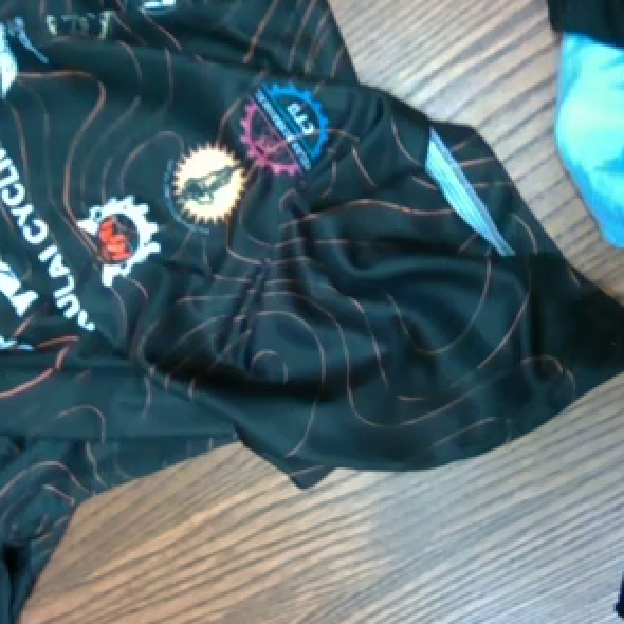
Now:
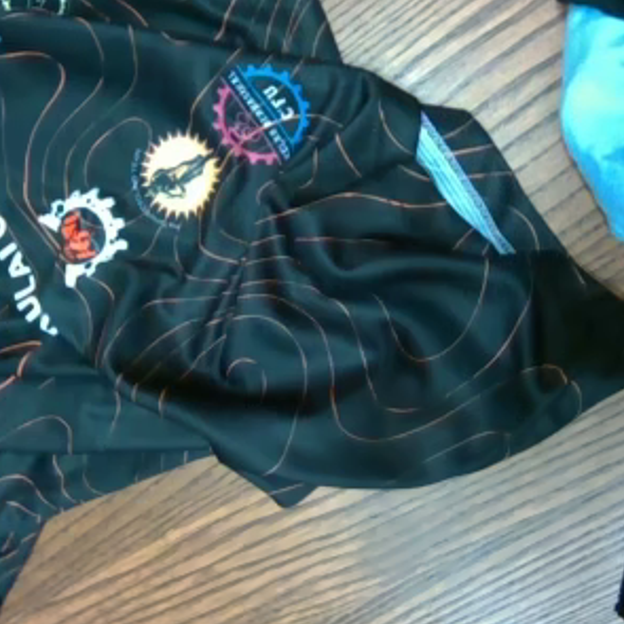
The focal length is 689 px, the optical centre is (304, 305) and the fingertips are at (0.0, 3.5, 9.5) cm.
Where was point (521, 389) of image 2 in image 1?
[521, 378]
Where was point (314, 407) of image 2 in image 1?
[331, 395]
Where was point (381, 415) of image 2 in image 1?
[393, 403]
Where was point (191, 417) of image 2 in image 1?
[220, 404]
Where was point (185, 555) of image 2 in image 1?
[208, 536]
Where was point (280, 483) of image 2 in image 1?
[300, 465]
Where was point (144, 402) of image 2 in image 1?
[177, 391]
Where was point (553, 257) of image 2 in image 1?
[549, 258]
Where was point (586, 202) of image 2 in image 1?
[579, 209]
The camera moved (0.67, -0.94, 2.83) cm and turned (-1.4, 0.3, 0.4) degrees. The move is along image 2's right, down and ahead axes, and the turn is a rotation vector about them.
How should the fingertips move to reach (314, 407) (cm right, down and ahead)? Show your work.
In image 1: (331, 395)
Lens distortion: small
Without the rotation = (331, 395) rotated by (1.4, -0.3, -0.4) degrees = (328, 378)
Shift in y = 378 - 407 = -29 px
Pixels from centre = 378 - 305 = 73 px
Depth = (focal length × move down - pixels from centre × move ahead) / shift = (689 × (-0.94) - 73 × 2.83) / (-29) = (-647.66 - 206.59) / (-29) = -854.25 / (-29) = 29.5 cm
Right of the camera = (x - centre x) × depth / focal length = (314 - 304) × 29.5 / 689 = 0.4 cm
Down from the camera = (y - centre y) × depth / focal length = (407 - 305) × 29.5 / 689 = 4.4 cm
From the fingertips = (right, down, depth) - fingertips = (0.4, 4.4, 29.5) - (0.0, 3.5, 9.5) = (0.4, 0.9, 20.0) cm
Between the fingers? no
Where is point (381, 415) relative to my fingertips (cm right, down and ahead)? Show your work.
In image 1: (393, 403)
Lens distortion: small
Without the rotation = (393, 403) rotated by (1.4, -0.3, -0.4) degrees = (390, 385)
Shift in y = 385 - 415 = -30 px
Pixels from centre = 385 - 305 = 80 px
Depth = (focal length × move down - pixels from centre × move ahead) / shift = (689 × (-0.94) - 80 × 2.83) / (-30) = (-647.66 - 226.4) / (-30) = -874.06 / (-30) = 29.1 cm
Right of the camera = (x - centre x) × depth / focal length = (381 - 304) × 29.1 / 689 = 3.3 cm
Down from the camera = (y - centre y) × depth / focal length = (415 - 305) × 29.1 / 689 = 4.6 cm
From the fingertips = (right, down, depth) - fingertips = (3.3, 4.6, 29.1) - (0.0, 3.5, 9.5) = (3.3, 1.1, 19.6) cm
Between the fingers? no
